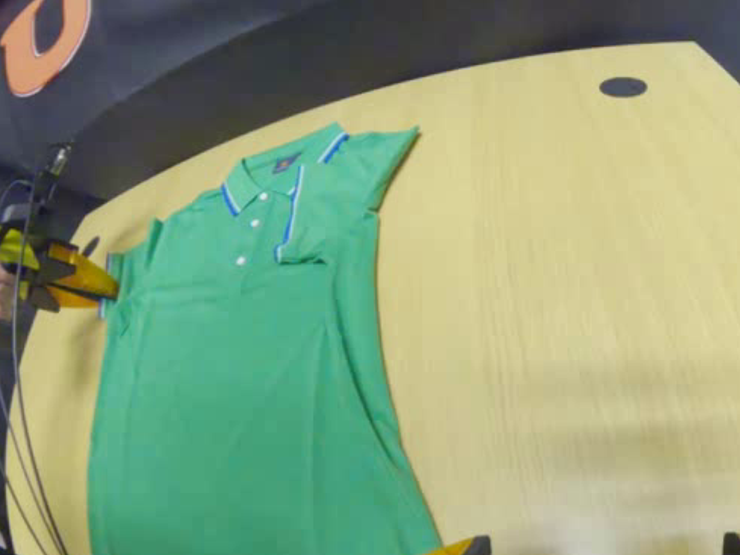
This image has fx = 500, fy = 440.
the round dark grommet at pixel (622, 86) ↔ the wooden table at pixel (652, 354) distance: 39.7 cm
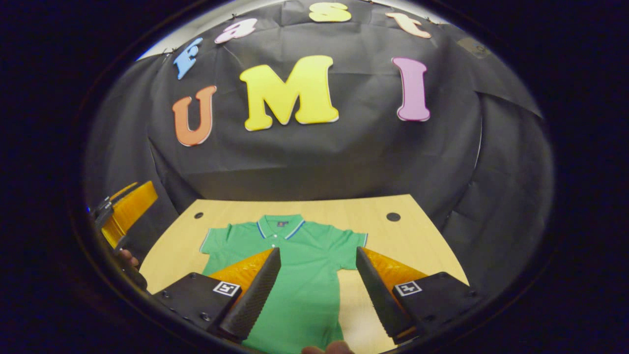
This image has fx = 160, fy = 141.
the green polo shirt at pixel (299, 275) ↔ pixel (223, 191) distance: 57.9 cm
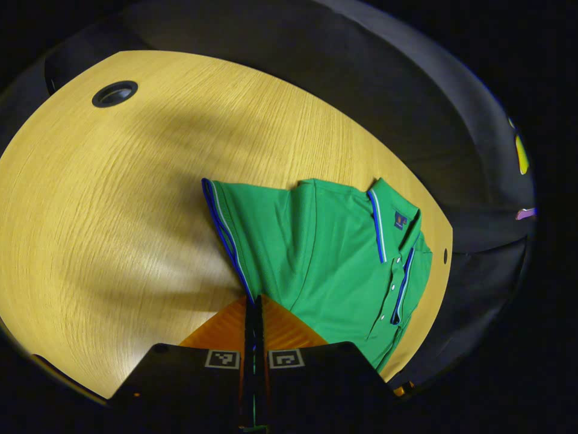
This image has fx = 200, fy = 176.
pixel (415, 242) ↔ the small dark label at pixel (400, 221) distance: 6.6 cm
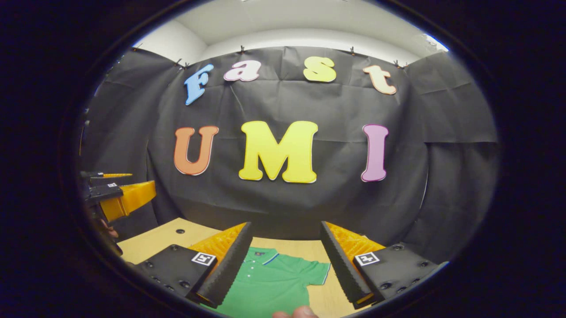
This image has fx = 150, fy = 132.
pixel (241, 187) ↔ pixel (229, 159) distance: 16.4 cm
